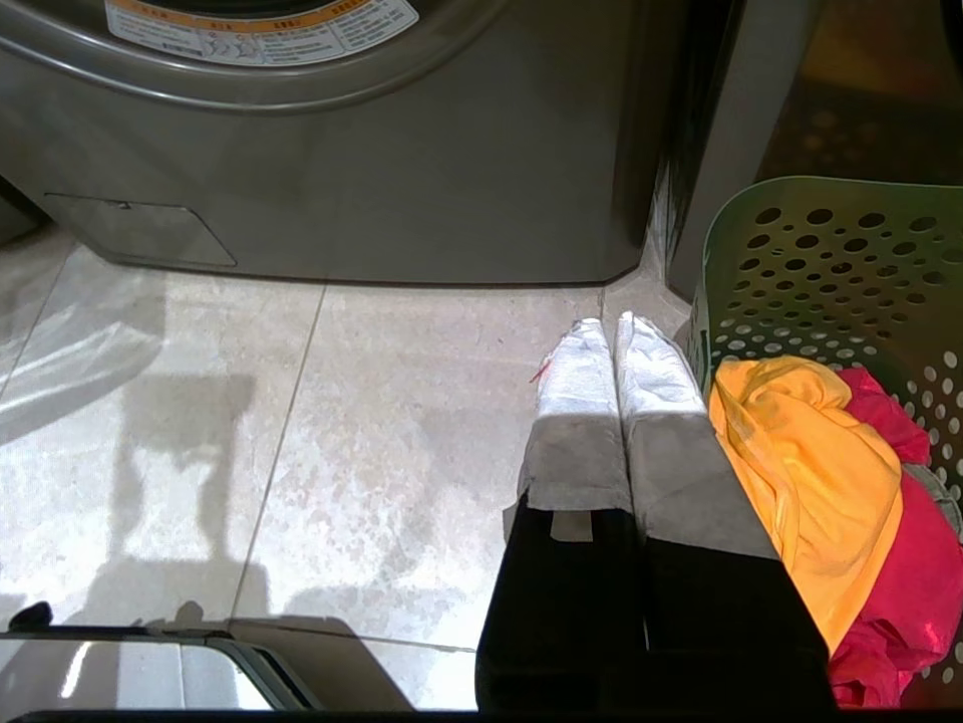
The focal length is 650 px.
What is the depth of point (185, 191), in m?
0.63
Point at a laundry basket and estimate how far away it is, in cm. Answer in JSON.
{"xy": [936, 284], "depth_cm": 54.9}
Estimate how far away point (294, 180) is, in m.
0.61
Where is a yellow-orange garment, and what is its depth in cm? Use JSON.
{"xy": [816, 463], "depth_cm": 52.3}
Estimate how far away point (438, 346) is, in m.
0.76
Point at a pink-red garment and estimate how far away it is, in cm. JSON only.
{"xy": [900, 636], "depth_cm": 52.2}
